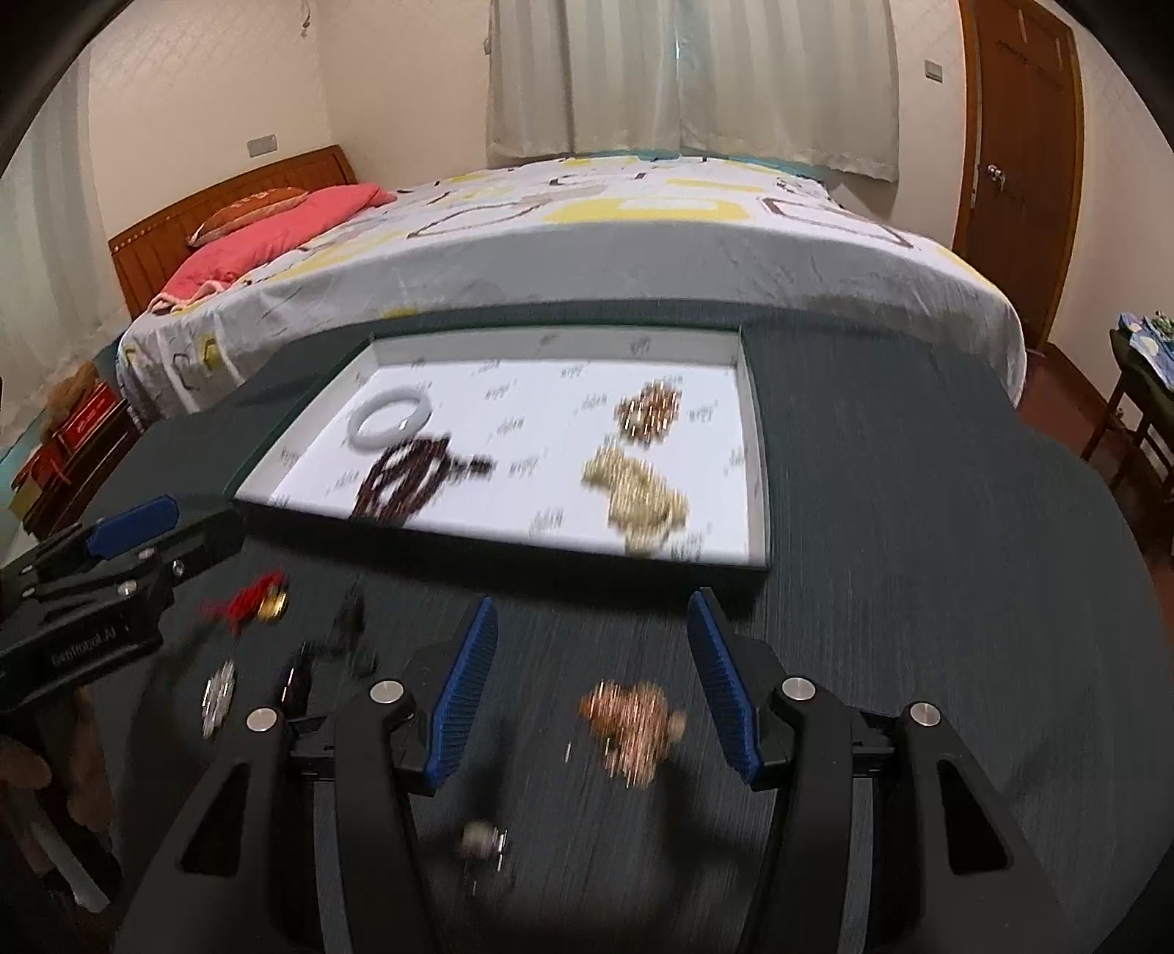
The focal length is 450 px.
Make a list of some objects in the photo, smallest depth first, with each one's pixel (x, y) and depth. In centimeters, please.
- gold jewelry: [637, 728]; 15.1 cm
- gold jewelry: [273, 605]; 20.0 cm
- gold jewelry: [643, 506]; 22.1 cm
- copper beaded bracelet: [406, 477]; 25.8 cm
- gold jewelry: [644, 418]; 27.3 cm
- white bangle: [411, 425]; 29.8 cm
- bed: [621, 227]; 43.7 cm

